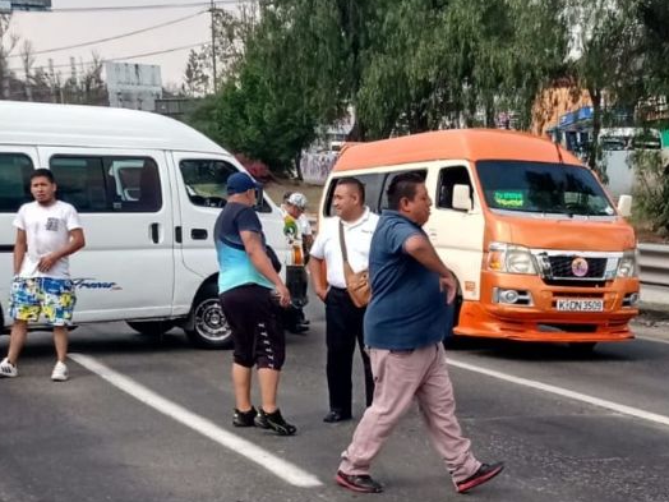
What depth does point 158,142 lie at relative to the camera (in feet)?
32.0

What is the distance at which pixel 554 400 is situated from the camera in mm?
7679

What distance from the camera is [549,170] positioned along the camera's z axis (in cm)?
1053

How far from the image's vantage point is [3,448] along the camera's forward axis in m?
5.93

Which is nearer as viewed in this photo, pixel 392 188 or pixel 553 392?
pixel 392 188

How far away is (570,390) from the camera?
814cm

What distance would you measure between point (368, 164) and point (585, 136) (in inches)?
439

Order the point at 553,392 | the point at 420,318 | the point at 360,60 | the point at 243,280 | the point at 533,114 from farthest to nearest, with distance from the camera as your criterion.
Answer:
1. the point at 360,60
2. the point at 533,114
3. the point at 553,392
4. the point at 243,280
5. the point at 420,318

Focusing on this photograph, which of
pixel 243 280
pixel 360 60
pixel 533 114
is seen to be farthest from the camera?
pixel 360 60

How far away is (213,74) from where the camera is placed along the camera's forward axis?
64531mm

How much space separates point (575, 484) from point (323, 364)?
3.98 meters

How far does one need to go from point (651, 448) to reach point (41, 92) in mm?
75420

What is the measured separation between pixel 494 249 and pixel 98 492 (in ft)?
17.7

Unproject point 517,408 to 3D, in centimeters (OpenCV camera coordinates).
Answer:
(136, 117, 736)

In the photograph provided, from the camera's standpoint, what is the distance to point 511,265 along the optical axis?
9447 mm

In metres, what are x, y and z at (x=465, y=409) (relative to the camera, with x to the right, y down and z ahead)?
(0.97, 1.17, 7.29)

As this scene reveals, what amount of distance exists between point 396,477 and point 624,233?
527 cm

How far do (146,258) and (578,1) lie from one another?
11.9m

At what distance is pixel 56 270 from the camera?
7.96m

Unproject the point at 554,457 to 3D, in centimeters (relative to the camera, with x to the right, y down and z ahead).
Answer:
(133, 125, 596)

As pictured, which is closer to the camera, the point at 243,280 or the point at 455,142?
the point at 243,280

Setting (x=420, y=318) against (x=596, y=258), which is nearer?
(x=420, y=318)

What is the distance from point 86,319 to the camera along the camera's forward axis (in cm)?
917
